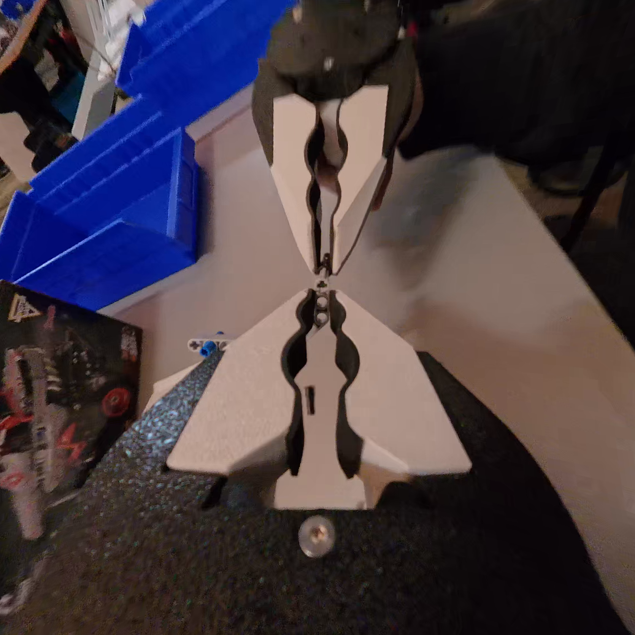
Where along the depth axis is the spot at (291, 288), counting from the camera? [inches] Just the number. 12.4
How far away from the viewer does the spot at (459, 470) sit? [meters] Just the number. 0.063
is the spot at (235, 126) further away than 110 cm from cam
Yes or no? No.
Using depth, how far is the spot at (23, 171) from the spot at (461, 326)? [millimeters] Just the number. 3557
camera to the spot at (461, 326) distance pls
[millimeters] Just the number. 230
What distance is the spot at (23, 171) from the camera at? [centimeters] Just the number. 250.8
